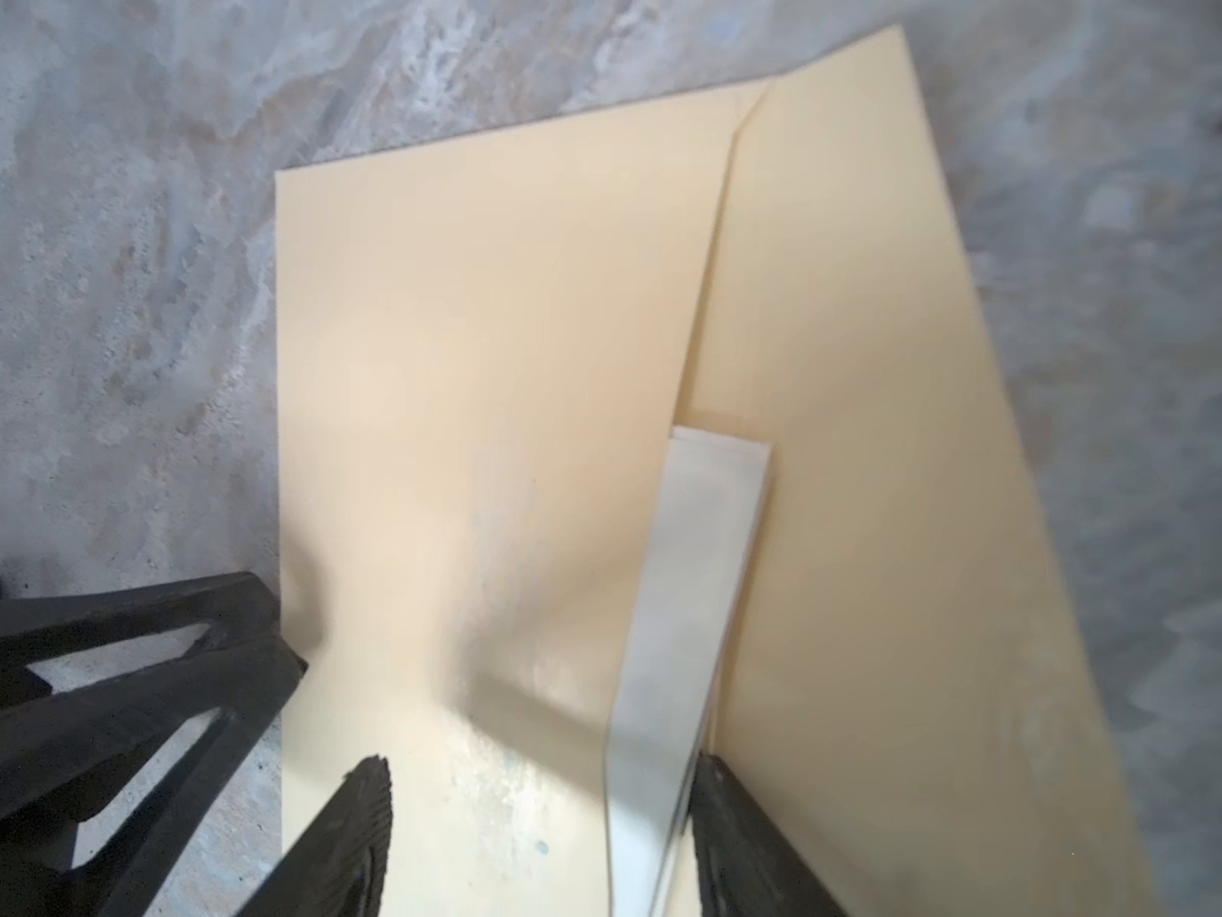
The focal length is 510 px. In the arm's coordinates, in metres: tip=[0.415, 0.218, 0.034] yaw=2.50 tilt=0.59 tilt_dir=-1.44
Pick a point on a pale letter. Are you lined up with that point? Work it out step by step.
Pale letter: at (696, 594)
Spot straight below the gripper: (559, 750)
Offset right in the image: about 0.028 m
Offset up in the image: about 0.033 m
Image right, in the arm's axes = (cos(yaw), sin(yaw)) = (cos(2.50), sin(2.50)) = (-0.801, 0.598)
Image up, in the arm's axes = (-sin(yaw), cos(yaw)) = (-0.598, -0.801)
Move = offset right * image right + offset up * image up = 0.028 * (-0.801, 0.598) + 0.033 * (-0.598, -0.801) = (-0.042, -0.010) m
Target = tip + move = (0.415, 0.218) + (-0.042, -0.010) = (0.373, 0.208) m
Length of the move = sqrt((-0.042)^2 + (-0.010)^2) = 0.043 m
Lined up (within 0.02 m)? 0.043 >= 0.02, so no
